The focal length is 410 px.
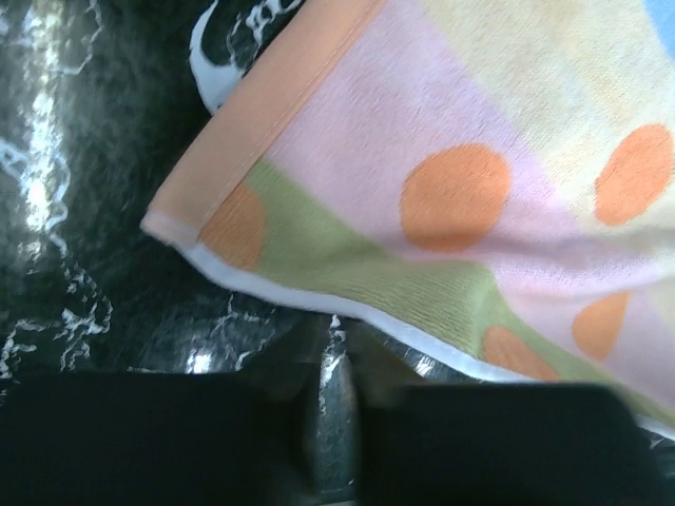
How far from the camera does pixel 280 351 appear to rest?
9.3cm

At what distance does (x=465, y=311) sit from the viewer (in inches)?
5.98

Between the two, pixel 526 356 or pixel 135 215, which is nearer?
pixel 135 215

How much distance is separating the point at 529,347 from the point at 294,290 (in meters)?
0.112

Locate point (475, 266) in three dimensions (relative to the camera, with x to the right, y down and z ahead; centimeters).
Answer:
(5.2, 0.4, 15.7)

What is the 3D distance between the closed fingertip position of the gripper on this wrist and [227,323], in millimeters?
38

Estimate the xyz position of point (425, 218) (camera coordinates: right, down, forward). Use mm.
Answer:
(31, -14, 146)

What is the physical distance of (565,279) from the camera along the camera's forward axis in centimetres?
17.3

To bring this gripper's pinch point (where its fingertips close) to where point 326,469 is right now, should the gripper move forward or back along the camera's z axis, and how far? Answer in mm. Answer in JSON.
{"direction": "forward", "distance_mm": 56}

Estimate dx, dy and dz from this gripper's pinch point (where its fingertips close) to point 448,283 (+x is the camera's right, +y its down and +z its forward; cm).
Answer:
(4.2, -1.0, 0.1)

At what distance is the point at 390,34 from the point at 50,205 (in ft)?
0.336

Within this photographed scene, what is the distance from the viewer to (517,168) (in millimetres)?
148

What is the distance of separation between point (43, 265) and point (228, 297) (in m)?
0.053

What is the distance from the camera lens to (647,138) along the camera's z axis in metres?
0.162

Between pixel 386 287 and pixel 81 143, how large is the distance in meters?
0.099

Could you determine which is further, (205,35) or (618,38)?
(618,38)

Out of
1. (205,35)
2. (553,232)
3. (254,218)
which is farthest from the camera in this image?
(553,232)

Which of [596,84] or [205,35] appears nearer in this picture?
[205,35]

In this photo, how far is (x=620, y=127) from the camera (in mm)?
155

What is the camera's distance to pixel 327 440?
0.636ft

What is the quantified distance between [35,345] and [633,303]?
0.809ft

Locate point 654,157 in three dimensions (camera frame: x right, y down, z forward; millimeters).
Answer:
(129, -41, 167)

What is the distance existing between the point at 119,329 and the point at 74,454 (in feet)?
0.367

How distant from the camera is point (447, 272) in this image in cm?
15.1

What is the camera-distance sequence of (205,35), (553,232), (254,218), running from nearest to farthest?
(205,35) → (254,218) → (553,232)

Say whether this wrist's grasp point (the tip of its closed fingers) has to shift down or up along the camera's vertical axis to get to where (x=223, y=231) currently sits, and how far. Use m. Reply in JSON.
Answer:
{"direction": "up", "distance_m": 0.027}

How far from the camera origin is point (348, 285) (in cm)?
14.0
